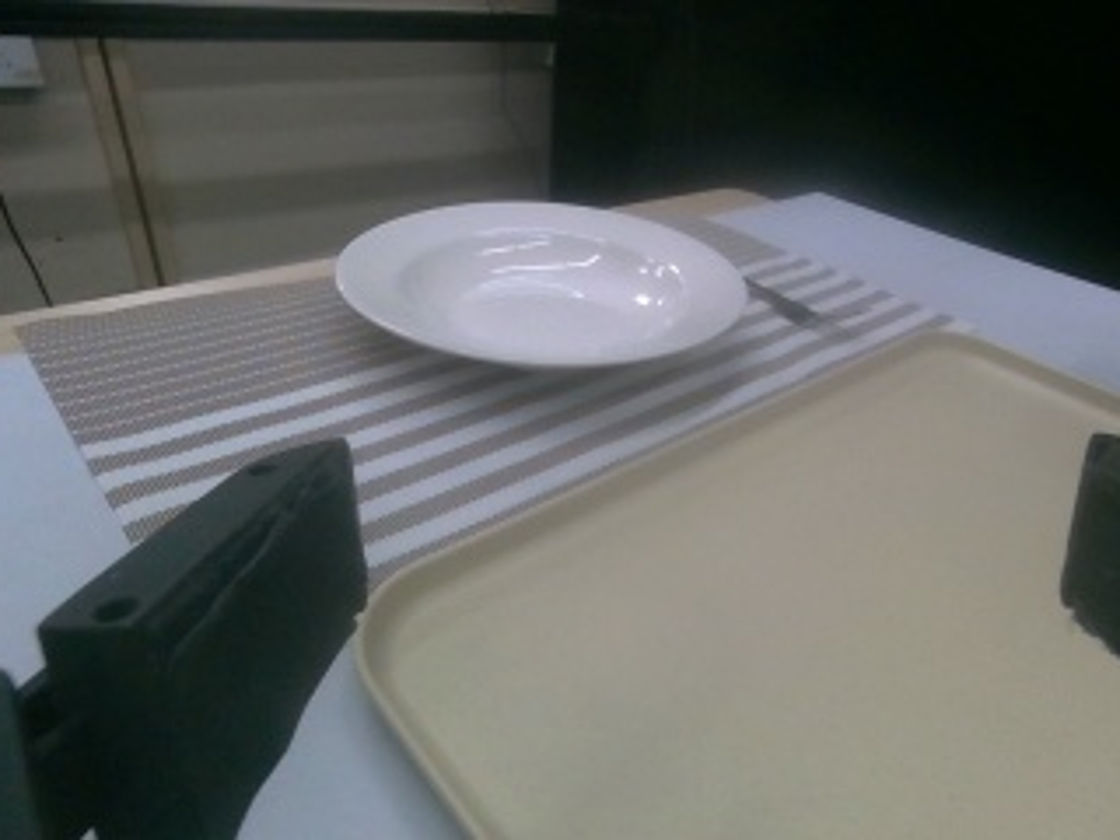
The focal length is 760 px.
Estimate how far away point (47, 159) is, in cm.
118.3
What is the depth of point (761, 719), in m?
0.220
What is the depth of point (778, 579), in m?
0.269
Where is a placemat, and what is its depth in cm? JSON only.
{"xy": [197, 383], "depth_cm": 34.1}
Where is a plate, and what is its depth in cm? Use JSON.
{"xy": [530, 285], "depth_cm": 45.0}
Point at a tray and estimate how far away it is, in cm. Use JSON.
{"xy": [757, 649], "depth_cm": 24.2}
